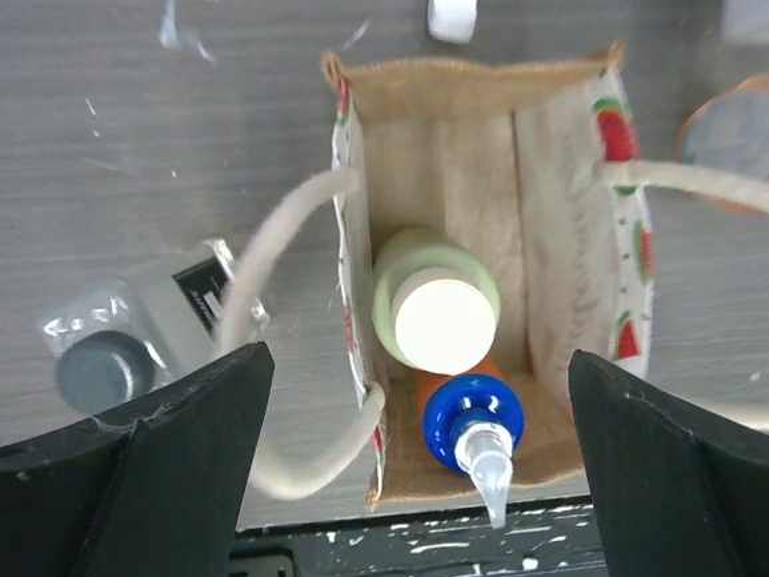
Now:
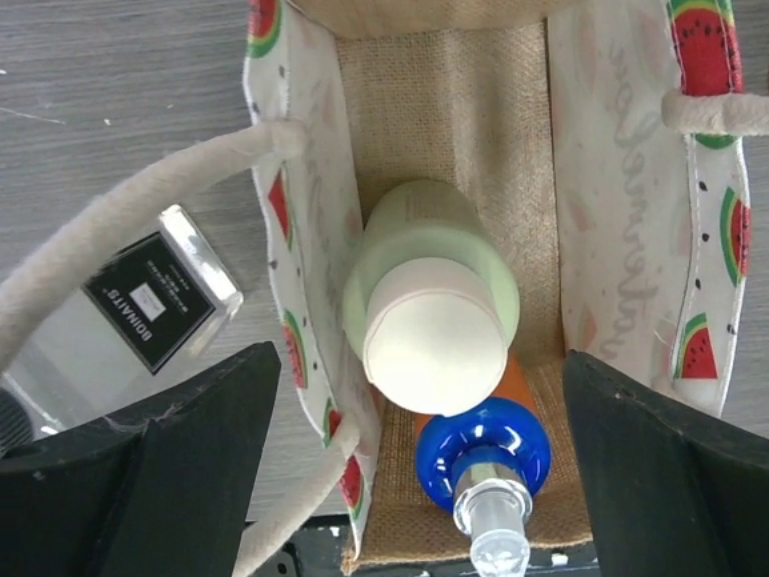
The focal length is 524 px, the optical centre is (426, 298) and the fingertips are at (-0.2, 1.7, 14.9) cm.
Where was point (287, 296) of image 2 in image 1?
[347, 284]
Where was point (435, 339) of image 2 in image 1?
[444, 317]
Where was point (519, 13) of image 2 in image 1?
[495, 110]
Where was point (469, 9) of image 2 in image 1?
[463, 105]
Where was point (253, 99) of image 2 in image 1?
[337, 151]
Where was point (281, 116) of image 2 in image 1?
[347, 164]
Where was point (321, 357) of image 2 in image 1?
[358, 339]
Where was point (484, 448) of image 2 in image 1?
[475, 409]
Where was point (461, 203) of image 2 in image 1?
[452, 241]
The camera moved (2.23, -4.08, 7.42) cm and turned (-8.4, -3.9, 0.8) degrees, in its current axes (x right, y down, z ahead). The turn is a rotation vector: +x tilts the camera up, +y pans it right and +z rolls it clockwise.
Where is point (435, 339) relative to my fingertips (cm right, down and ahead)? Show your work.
Match in image 1: (444, 317)
Lens distortion: small
Corrected for the turn = (444, 317) rotated by (8.4, 3.9, -0.8) degrees = (480, 239)
Disparity in y = 239 - 339 = -100 px
Pixels from centre = 239 - 298 = -59 px
Depth = (focal length * move down - pixels from centre * move ahead) / disparity = (524 * (-4.08) - (-59) * 7.42) / (-100) = (-2137.92 - (-437.78)) / (-100) = -1700.14 / (-100) = 17.0 cm
Right of the camera = (x - centre x) * depth / focal length = (435 - 426) * 17.0 / 524 = 0.3 cm
Down from the camera = (y - centre y) * depth / focal length = (339 - 298) * 17.0 / 524 = 1.3 cm
Offset = (right, down, depth) - fingertips = (0.3, 1.3, 17.0) - (-0.2, 1.7, 14.9) = (0.5, -0.4, 2.1) cm
Between the fingers? no
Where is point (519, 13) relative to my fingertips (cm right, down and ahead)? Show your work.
Match in image 1: (495, 110)
Lens distortion: small
Corrected for the turn = (495, 110) rotated by (8.4, 3.9, -0.8) degrees = (534, 14)
Disparity in x = 534 - 519 = 15 px
Pixels from centre = 534 - 426 = 108 px
Depth = (focal length * move right - pixels from centre * move ahead) / disparity = (524 * 2.23 - 108 * 7.42) / 15 = (1168.52 - 801.36) / 15 = 367.16 / 15 = 24.5 cm
Right of the camera = (x - centre x) * depth / focal length = (519 - 426) * 24.5 / 524 = 4.3 cm
Down from the camera = (y - centre y) * depth / focal length = (13 - 298) * 24.5 / 524 = -13.3 cm
Offset = (right, down, depth) - fingertips = (4.3, -13.3, 24.5) - (-0.2, 1.7, 14.9) = (4.5, -15.0, 9.6) cm
Between the fingers? no
